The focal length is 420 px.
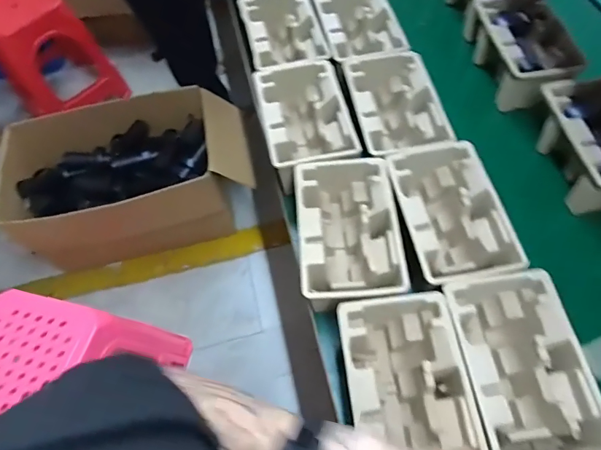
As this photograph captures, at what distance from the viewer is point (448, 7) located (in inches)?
38.52

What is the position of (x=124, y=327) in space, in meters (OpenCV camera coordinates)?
(-0.432, 0.252, 1.041)

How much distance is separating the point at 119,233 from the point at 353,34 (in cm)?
100.9

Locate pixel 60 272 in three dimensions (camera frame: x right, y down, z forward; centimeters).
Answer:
(-82.5, 16.5, 146.6)

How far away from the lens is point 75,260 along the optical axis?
1469mm

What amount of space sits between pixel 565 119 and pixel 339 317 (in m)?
0.50

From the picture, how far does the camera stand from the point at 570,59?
0.77m

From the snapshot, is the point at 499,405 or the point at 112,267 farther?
the point at 112,267

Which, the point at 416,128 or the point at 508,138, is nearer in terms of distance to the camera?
the point at 416,128

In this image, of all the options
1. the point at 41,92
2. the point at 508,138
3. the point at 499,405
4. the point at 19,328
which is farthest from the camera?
the point at 41,92

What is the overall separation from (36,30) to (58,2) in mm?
167

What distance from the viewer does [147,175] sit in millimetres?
1535

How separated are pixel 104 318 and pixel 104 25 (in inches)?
61.36

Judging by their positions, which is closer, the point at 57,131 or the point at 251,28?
the point at 251,28

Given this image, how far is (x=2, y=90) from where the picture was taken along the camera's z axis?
190.9 centimetres

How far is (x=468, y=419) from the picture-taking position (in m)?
0.48

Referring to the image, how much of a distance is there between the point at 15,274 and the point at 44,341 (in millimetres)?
702

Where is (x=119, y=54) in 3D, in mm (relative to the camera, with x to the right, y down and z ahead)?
(-884, -836, 2072)

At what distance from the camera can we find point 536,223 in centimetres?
76.5

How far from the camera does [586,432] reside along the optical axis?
48.9cm

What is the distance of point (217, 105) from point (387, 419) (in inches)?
42.87

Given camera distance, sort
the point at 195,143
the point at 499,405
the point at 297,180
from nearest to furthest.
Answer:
the point at 499,405 < the point at 297,180 < the point at 195,143

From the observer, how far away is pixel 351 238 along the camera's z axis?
2.213 feet
